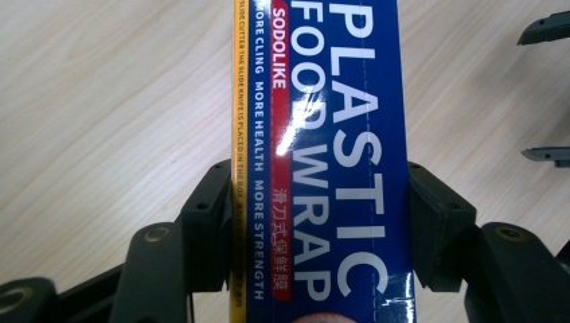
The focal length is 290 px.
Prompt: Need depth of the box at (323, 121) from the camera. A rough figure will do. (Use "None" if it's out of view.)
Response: about 88 mm

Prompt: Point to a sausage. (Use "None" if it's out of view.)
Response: None

